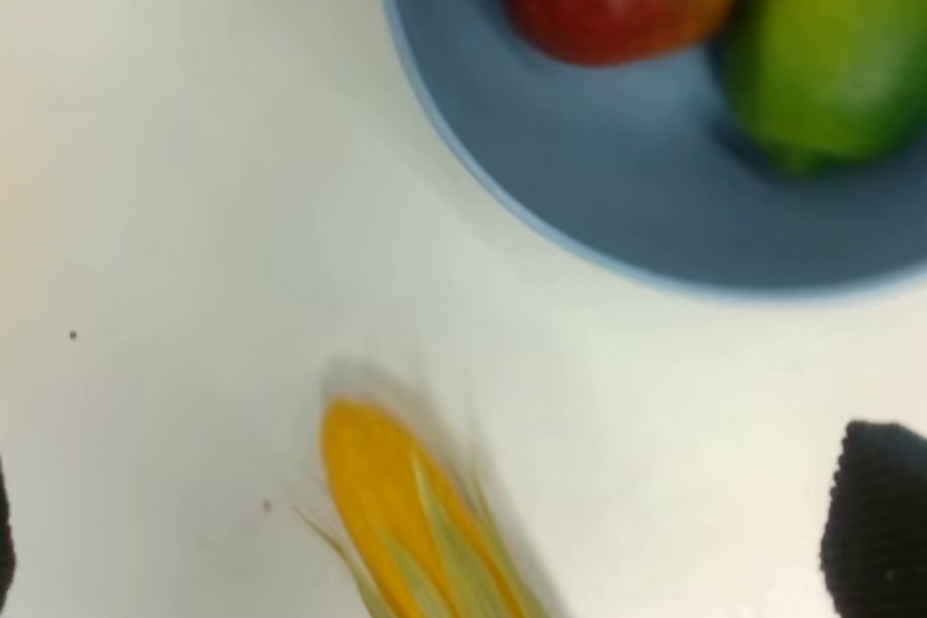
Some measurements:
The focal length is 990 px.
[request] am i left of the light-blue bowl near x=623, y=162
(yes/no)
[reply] Yes
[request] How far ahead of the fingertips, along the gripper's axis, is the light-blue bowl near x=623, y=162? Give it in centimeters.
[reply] 19.4 cm
